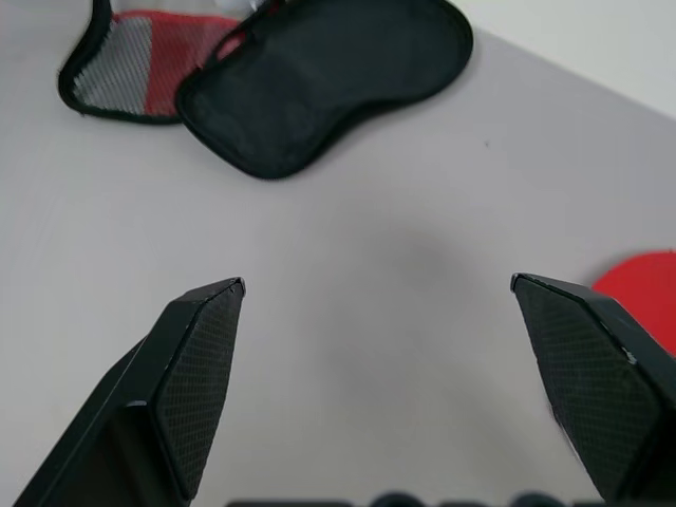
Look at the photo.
Range to point (594, 479)?
1: 7.3cm
2: 34.5cm
3: 15.9cm
4: 3.4cm
1

Between point (596, 363) and point (161, 54), what's closest to the camera?
1: point (596, 363)
2: point (161, 54)
1

How far is point (213, 44) from me, looking through this camera?
1: 32.5cm
2: 18.2cm
1

